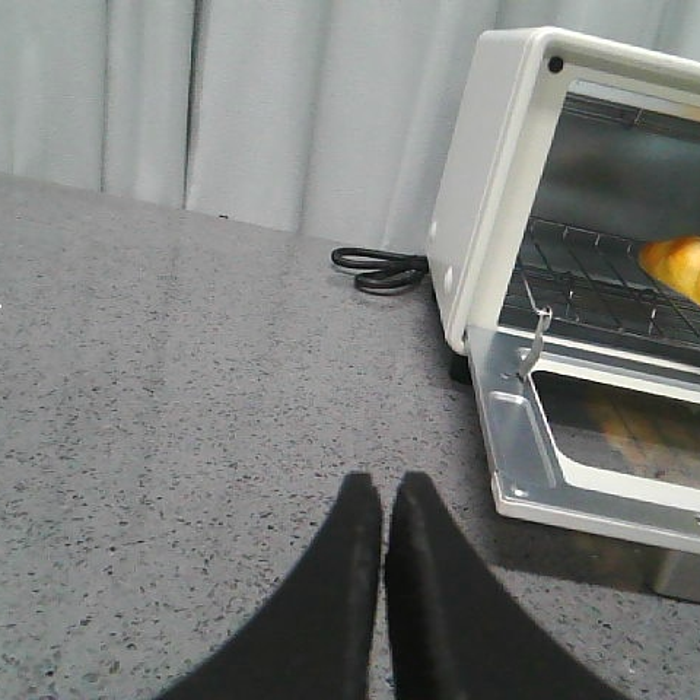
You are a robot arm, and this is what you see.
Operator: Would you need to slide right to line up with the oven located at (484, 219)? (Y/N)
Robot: Y
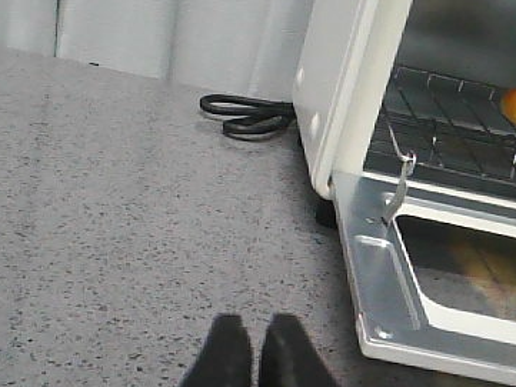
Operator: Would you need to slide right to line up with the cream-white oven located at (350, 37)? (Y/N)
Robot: Y
